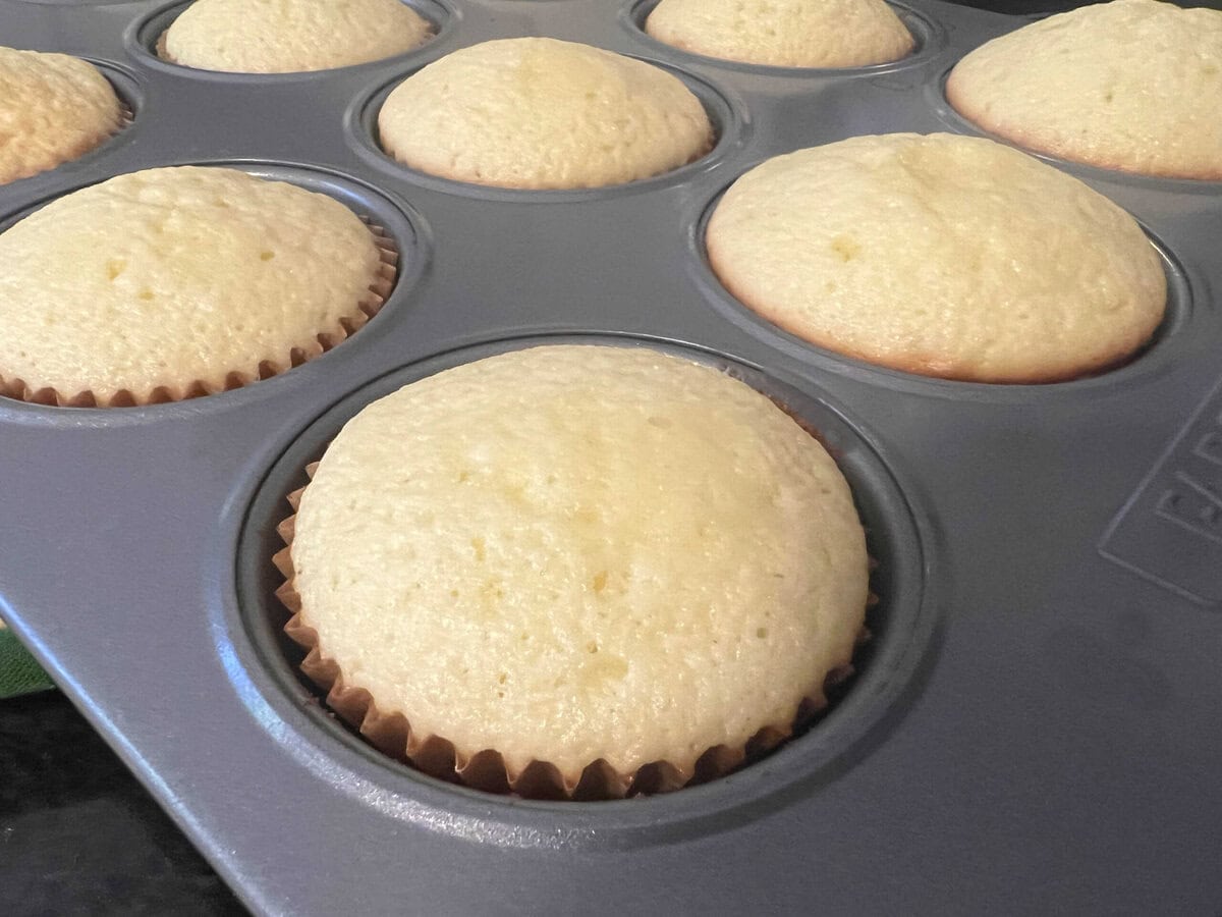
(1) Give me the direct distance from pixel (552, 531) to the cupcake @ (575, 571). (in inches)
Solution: 0.2in
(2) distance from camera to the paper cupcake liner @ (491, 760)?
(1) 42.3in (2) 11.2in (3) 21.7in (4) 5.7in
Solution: (4)
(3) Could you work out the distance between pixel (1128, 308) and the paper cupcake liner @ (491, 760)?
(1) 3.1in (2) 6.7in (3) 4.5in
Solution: (3)
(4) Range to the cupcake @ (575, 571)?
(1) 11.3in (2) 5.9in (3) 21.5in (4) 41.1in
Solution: (2)
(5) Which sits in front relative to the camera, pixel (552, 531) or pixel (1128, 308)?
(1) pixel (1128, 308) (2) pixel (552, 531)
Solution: (2)
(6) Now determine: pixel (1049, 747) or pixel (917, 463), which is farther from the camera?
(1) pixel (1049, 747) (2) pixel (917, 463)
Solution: (2)
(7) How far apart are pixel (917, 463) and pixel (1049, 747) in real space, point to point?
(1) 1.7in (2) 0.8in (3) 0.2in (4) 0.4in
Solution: (1)
